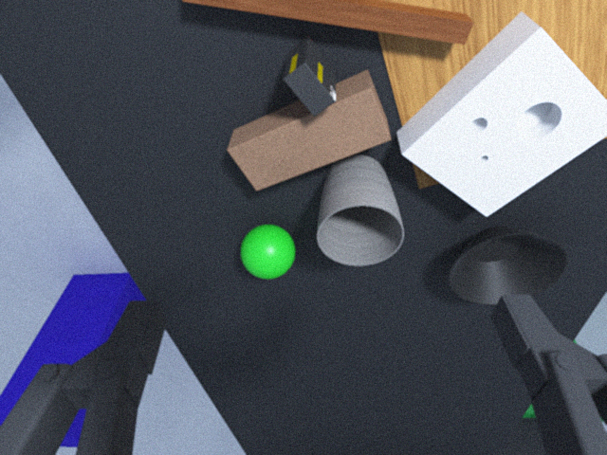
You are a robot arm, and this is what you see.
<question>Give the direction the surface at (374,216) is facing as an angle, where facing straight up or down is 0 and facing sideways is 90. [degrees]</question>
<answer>83°.</answer>
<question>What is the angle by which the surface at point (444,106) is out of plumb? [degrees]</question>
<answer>0°.</answer>
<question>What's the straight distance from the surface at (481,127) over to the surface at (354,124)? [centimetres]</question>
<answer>10 centimetres.</answer>
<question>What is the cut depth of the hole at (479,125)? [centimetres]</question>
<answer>1 centimetre.</answer>
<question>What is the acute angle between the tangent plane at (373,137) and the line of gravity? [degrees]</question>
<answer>90°.</answer>
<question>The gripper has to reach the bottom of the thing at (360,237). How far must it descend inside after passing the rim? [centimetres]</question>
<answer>8 centimetres.</answer>
